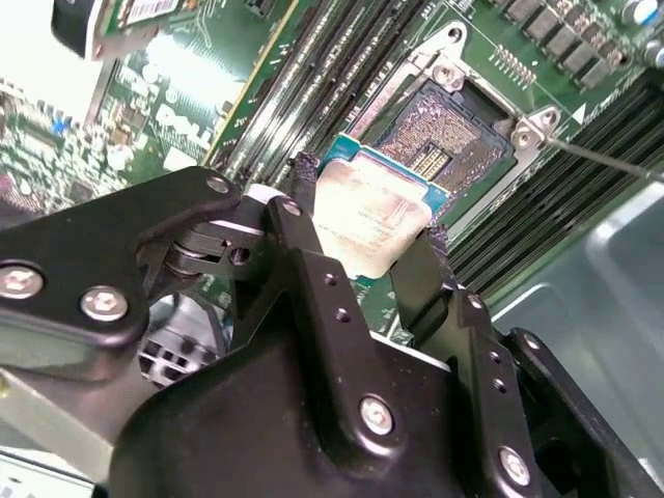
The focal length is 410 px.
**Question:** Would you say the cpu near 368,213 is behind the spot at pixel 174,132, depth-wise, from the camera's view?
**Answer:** No

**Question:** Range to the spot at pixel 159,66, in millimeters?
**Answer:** 171

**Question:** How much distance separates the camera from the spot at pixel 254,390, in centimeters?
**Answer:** 6.4

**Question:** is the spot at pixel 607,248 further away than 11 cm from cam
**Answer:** Yes

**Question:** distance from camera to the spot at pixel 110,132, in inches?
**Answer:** 7.4

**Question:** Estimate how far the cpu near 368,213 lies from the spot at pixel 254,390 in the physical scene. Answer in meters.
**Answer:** 0.091

